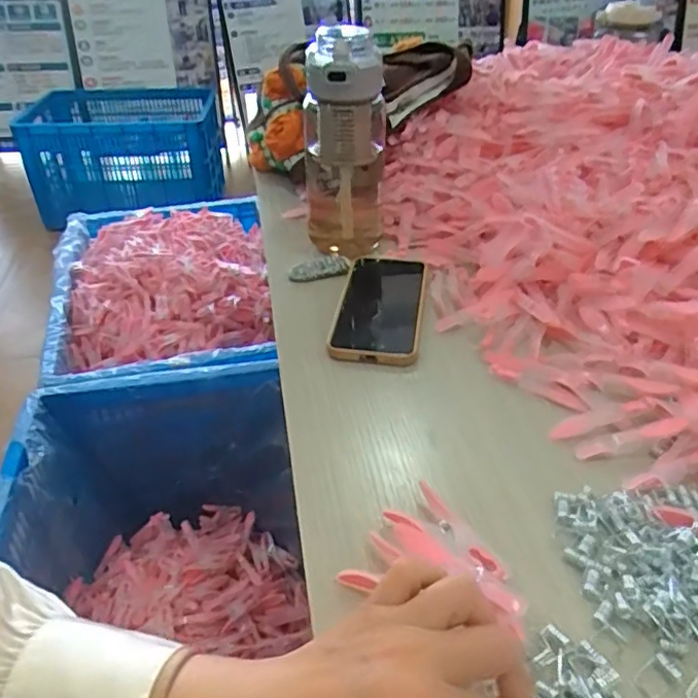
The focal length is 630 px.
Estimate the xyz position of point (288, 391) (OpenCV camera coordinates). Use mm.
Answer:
(-46, 33, 480)

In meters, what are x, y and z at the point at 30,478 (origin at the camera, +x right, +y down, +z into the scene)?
(-0.446, 0.181, 0.876)

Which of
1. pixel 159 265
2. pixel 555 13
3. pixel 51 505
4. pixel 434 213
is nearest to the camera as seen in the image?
pixel 434 213

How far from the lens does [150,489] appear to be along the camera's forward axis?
42.55 inches

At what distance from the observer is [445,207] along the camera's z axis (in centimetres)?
68.8

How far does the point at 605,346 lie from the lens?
0.501 metres

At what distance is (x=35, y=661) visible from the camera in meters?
0.288

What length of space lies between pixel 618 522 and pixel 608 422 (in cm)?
8.8

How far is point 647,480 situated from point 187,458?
81.5 centimetres

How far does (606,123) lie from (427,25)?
6.536 feet

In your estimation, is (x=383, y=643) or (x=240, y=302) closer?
(x=383, y=643)

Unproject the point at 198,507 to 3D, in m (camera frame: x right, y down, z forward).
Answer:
(-0.270, 0.282, 1.118)

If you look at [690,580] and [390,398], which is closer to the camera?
[690,580]

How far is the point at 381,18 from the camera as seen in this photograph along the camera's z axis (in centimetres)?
251.9

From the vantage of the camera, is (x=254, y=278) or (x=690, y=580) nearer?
(x=690, y=580)

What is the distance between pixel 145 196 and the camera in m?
2.414

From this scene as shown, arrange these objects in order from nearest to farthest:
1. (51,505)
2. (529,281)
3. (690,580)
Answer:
(690,580)
(529,281)
(51,505)

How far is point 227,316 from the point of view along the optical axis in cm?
120.2

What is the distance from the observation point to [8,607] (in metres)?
0.307

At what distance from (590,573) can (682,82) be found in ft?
1.973

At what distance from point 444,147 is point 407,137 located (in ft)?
0.150

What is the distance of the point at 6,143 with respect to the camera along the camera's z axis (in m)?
2.516

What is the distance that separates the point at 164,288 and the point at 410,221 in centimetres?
67.1
